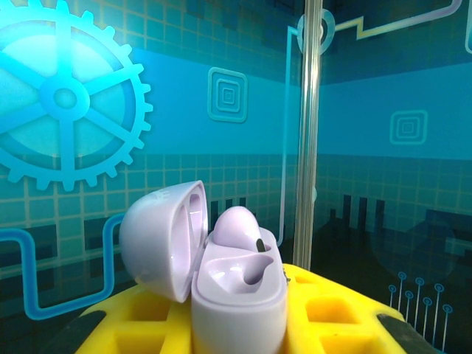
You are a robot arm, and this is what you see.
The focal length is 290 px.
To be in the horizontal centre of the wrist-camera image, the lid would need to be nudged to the right.
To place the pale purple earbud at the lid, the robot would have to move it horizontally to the left in the image.
